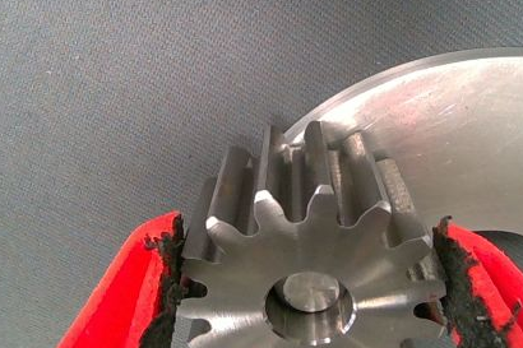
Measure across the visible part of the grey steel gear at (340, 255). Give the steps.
True span ≈ 4.2 cm
Edges: (186, 300), (426, 231)
Span in the image = sqrt((426 - 186)^2 + (300 - 231)^2) = 250 px
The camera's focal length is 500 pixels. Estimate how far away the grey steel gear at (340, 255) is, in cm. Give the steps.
Depth = focal length * true span / span in the image = 500 * 4.2 / 250 = 8.4 cm
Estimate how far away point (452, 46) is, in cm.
11.0
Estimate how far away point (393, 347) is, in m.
0.088
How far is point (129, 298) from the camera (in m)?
0.073
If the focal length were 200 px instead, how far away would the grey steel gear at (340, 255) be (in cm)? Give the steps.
Depth = focal length * true span / span in the image = 200 * 4.2 / 250 = 3.4 cm
